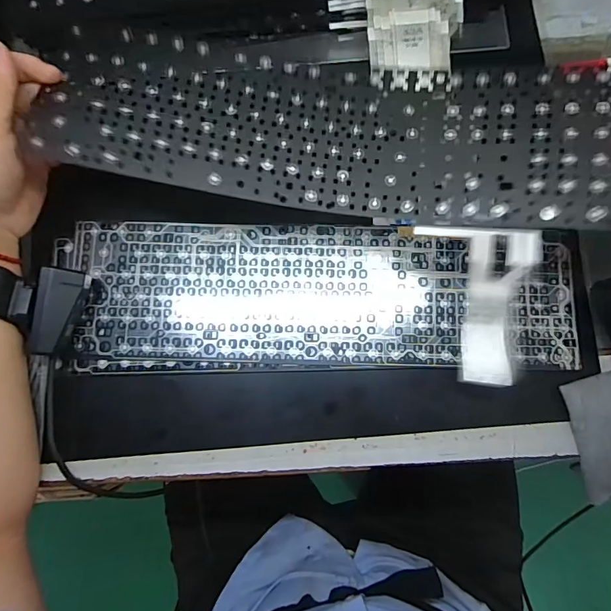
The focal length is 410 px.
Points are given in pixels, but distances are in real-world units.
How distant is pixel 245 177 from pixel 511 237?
0.19 metres

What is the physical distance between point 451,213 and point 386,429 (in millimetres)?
177

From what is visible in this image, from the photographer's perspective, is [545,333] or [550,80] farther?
[545,333]

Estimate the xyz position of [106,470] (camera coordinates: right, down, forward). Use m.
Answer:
(-0.160, 0.134, 0.340)

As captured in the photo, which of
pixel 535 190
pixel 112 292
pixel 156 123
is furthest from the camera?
pixel 112 292

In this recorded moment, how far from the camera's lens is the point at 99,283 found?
0.37 m

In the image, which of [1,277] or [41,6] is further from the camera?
[41,6]

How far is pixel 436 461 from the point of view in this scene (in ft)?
1.07

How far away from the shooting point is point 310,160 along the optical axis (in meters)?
0.31

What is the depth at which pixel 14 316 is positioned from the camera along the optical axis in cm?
32.3

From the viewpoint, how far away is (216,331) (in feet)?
1.16

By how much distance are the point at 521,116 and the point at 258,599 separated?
1.848 feet

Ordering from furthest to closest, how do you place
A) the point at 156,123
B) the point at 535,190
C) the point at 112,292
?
the point at 112,292, the point at 156,123, the point at 535,190

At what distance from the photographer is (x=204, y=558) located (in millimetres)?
539

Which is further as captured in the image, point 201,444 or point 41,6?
point 41,6

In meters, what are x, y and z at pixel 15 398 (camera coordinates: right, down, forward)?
(-0.223, 0.072, 0.329)

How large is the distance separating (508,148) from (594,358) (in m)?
0.19

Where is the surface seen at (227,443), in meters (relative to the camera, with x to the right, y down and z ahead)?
(-0.064, 0.114, 0.338)

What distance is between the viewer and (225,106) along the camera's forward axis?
12.52 inches

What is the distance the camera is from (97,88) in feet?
1.02

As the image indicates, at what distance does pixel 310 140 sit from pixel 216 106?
0.07 meters

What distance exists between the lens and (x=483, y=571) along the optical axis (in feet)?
1.61

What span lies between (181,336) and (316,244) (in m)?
0.14
